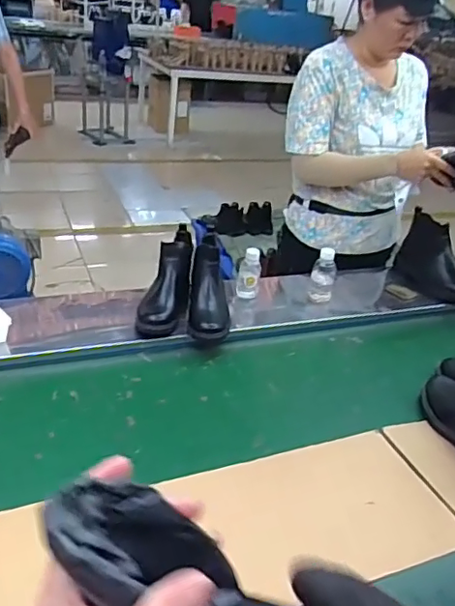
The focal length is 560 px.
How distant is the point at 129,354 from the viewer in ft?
3.77

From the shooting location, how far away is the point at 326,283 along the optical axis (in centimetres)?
137.2

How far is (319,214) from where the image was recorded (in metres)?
1.54

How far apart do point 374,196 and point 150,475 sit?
0.97 metres

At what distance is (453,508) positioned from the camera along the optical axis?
89.6 centimetres

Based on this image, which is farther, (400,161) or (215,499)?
(400,161)

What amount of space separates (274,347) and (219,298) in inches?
6.62

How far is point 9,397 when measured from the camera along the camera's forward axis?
0.97 metres

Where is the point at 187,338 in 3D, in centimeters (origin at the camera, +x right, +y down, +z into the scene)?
(-8.7, 7.8, 120.1)

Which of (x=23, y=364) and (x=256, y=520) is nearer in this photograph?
(x=256, y=520)

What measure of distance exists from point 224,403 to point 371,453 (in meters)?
0.28

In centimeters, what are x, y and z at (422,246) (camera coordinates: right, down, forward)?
(53.0, -15.2, 153.6)

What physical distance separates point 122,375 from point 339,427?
42.3 centimetres

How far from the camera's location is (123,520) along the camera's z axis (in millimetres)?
288

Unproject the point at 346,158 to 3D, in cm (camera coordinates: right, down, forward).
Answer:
(29.5, -35.9, 140.3)

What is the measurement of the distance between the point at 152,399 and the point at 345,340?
1.652 ft

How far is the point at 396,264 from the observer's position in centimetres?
162.1

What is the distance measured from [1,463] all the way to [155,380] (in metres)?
0.32

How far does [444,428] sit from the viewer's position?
3.351 ft

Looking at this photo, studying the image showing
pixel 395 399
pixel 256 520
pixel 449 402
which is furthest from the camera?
pixel 395 399

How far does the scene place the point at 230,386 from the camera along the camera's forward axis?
111.1cm

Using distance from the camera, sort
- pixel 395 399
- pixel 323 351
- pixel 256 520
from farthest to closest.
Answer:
pixel 323 351
pixel 395 399
pixel 256 520
